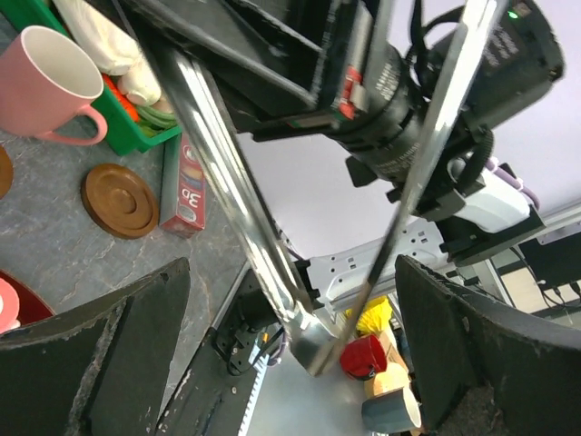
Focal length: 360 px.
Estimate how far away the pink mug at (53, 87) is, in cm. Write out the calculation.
Physical span ≈ 11.6 cm
Opposite edges: (53, 30), (53, 140)
Apparent span = 140 - 30 = 110 px
Depth = focal length × physical span / apparent span = 360 × 11.6 / 110 = 38.0 cm
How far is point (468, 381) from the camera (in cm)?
8.7
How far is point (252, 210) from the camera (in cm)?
13.9
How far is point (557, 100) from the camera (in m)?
0.653
